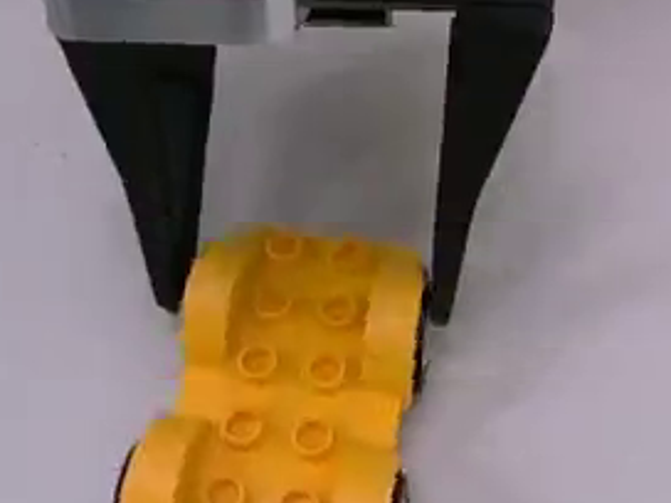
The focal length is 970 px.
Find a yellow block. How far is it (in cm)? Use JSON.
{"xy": [262, 499], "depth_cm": 20.3}
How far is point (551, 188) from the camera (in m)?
0.279
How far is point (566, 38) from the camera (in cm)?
31.7
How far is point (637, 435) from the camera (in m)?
0.231
